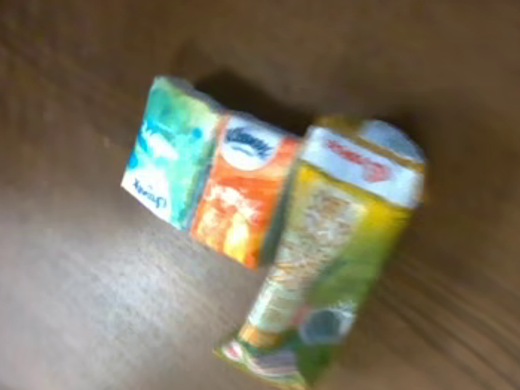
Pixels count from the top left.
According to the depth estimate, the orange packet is 24.1 cm from the camera.
